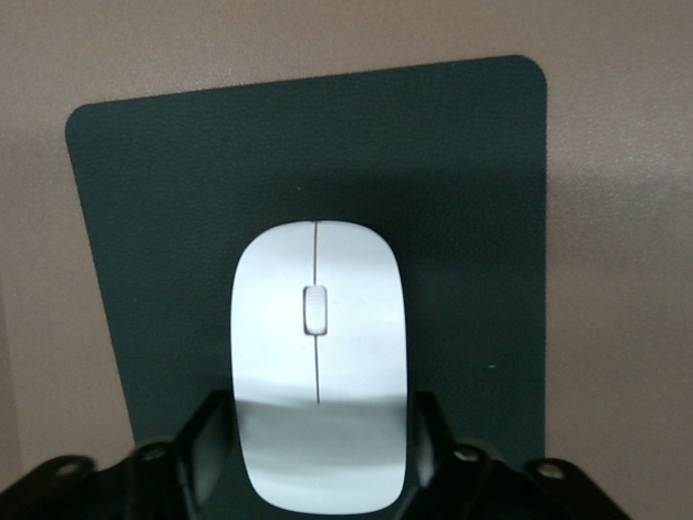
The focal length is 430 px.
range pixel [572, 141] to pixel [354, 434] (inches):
4.8
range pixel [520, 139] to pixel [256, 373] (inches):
4.6
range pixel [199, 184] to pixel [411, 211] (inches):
2.9
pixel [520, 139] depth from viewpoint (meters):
0.144
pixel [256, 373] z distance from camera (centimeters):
13.7
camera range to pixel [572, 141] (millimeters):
144
